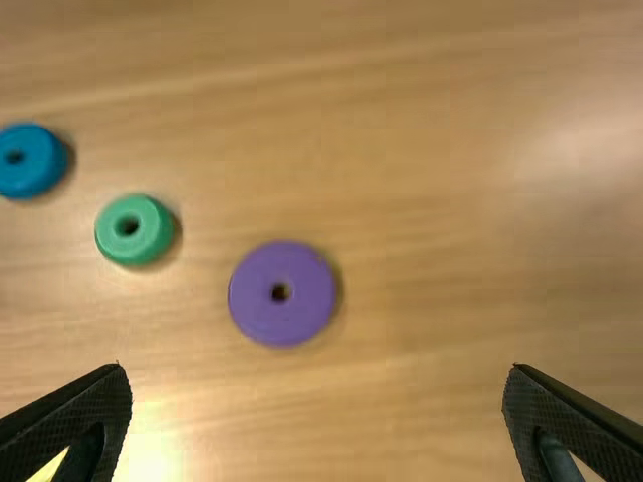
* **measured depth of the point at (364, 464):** 26.3 cm.
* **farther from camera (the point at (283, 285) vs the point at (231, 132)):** The point at (231, 132).
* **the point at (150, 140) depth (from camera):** 34.3 cm.
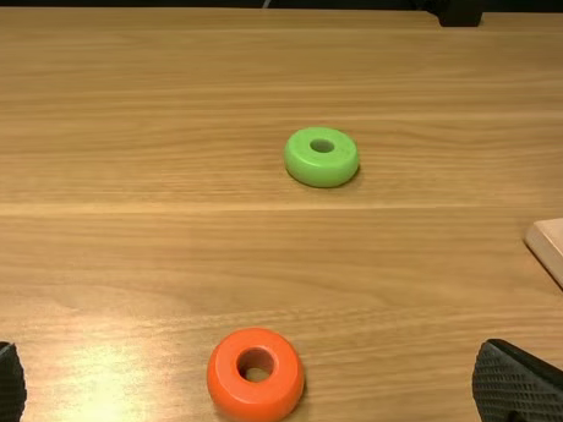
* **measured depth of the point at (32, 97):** 39.5 cm.
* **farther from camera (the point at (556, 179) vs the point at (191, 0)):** The point at (191, 0).
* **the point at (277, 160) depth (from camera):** 35.4 cm.
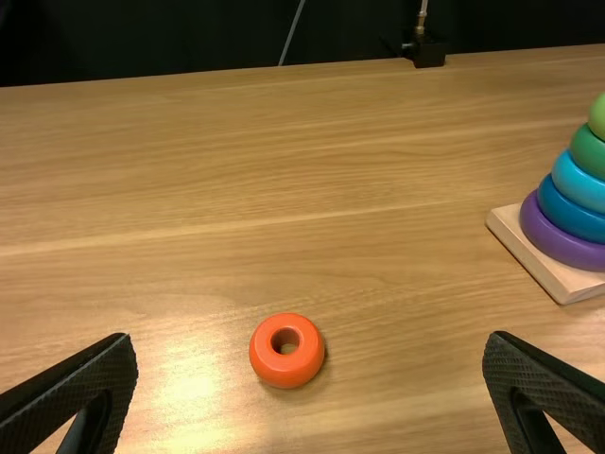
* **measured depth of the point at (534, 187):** 34.0 cm.
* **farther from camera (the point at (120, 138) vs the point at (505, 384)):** The point at (120, 138).
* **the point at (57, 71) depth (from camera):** 58.3 cm.
